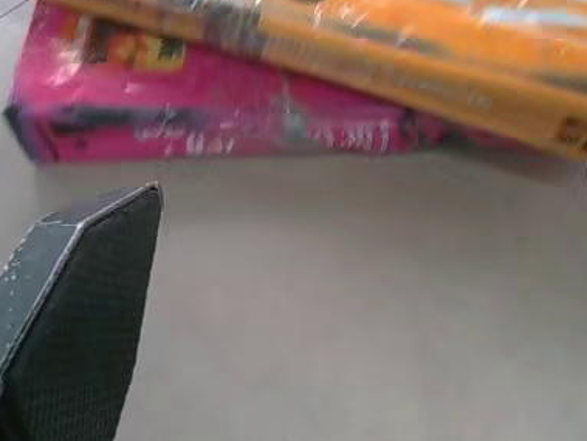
> i need the depth for the point at <79, 387>
2.8 in
> How far does the camera sit from the point at <437, 133>?
8.1 in
> Which sits further from the lens, the point at <245, 364> or the point at <120, 376>?
The point at <245, 364>
> How far is the point at <281, 45> from me, looking through this camera?
7.3 in
